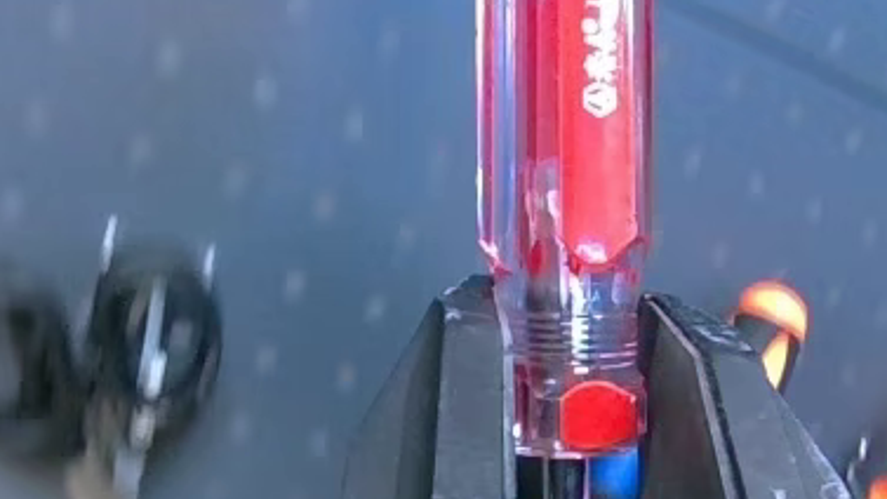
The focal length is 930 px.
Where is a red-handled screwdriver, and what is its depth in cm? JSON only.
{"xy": [561, 57], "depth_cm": 10.9}
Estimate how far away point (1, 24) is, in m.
0.212
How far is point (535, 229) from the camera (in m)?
0.110
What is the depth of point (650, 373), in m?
0.114
